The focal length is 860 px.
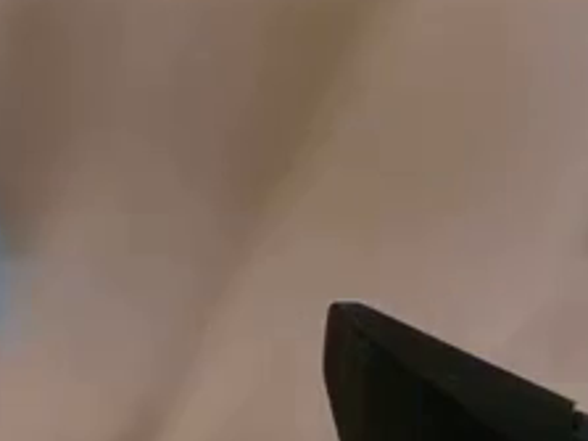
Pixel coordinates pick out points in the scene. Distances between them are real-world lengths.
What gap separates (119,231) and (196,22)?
3.5 centimetres

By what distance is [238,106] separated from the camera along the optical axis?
130 millimetres

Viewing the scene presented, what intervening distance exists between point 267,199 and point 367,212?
0.015 m

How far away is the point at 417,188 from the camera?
0.447 feet

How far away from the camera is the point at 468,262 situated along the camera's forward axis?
5.58 inches

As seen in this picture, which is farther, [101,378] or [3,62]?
[101,378]

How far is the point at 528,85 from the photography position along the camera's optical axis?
0.431 ft

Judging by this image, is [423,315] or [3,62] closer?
[3,62]

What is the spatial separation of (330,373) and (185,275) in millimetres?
37

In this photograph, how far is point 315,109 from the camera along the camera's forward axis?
5.14 inches

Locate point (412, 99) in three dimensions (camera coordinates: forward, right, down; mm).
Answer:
(131, 16, -18)

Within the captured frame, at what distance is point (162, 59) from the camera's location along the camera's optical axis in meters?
0.126

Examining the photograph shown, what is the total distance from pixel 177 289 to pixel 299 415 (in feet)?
0.102

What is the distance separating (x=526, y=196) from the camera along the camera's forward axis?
13.8 centimetres

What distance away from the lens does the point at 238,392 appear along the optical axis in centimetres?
14.9

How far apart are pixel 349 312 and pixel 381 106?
0.120 feet

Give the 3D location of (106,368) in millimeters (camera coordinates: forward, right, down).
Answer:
(146, -32, 26)

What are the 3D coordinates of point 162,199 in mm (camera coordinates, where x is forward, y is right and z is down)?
(134, -21, -3)

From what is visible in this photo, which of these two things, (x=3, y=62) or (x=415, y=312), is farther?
(x=415, y=312)

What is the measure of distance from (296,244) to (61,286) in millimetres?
39

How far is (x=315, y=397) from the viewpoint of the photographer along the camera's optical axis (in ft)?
0.492
